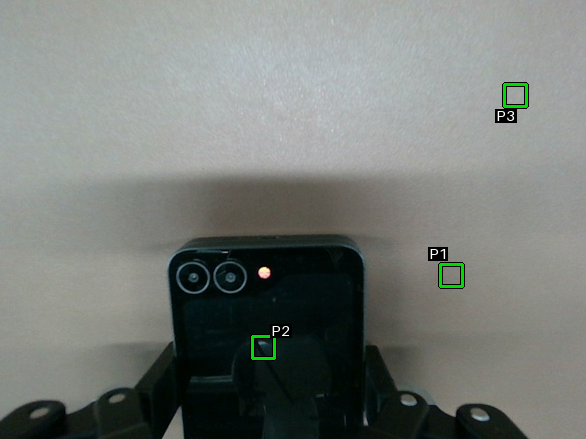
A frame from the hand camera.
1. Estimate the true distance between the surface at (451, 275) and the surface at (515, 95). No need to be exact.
It's about 0.07 metres.
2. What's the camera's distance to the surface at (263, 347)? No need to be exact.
Close to 0.13 metres.
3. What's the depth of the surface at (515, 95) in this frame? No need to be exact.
Maybe 0.13 metres.
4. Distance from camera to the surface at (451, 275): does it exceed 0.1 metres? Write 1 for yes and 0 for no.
1
